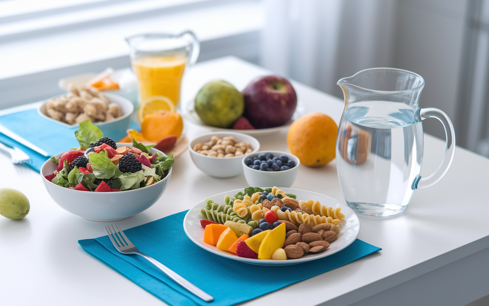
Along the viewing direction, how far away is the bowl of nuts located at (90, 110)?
The depth is 52.4 inches.
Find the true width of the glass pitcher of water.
Close to 6.8 inches.
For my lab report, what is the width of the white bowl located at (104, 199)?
It's about 6.2 inches across.
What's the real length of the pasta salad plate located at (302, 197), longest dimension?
around 9.8 inches
